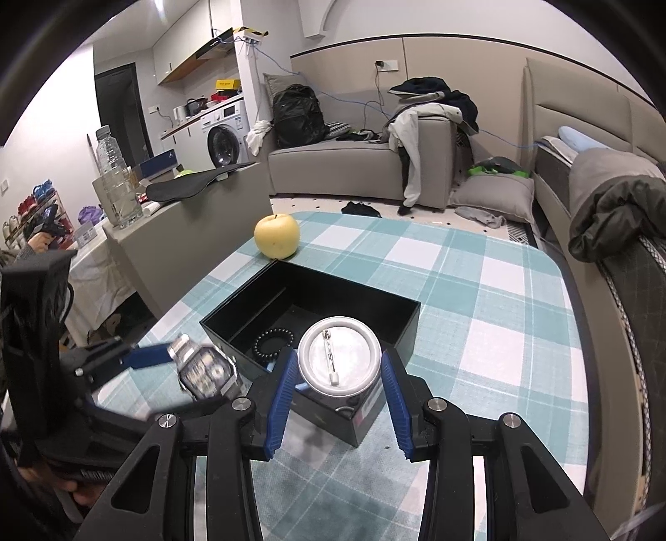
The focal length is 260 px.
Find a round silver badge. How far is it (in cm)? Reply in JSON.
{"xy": [339, 358], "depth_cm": 12.1}
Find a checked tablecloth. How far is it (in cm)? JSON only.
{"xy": [491, 333], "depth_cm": 25.7}
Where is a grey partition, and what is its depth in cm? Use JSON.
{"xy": [187, 246], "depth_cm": 42.6}
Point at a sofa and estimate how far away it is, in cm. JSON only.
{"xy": [358, 167], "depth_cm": 129.0}
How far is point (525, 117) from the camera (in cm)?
107.1
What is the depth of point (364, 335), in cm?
12.7
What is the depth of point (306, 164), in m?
1.43
